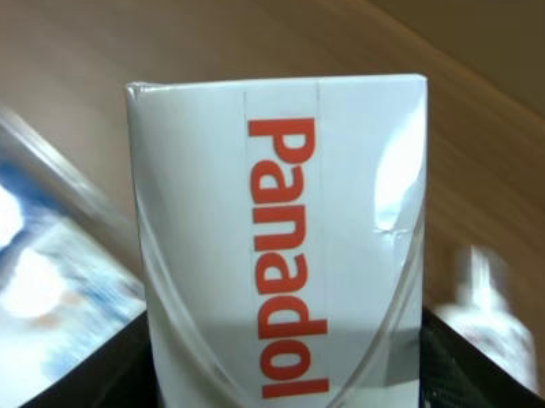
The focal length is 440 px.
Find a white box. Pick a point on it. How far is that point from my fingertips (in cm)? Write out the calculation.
Where the fingertips would meet: at (296, 323), depth ≈ 9.5 cm
White box: at (279, 161), depth ≈ 6.9 cm
Forward = object depth - fingertip depth = 6.9 - 9.5 = -2.6 cm
Right of the fingertips ≈ -0.3 cm
Down from the fingertips ≈ -3.5 cm
Total distance = √(forward² + right² + down²) = √((-2.6)² + (-0.3)² + (-3.5)²) = 4.4 cm
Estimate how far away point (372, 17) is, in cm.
46.5
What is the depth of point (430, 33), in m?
0.453
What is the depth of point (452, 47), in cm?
44.9
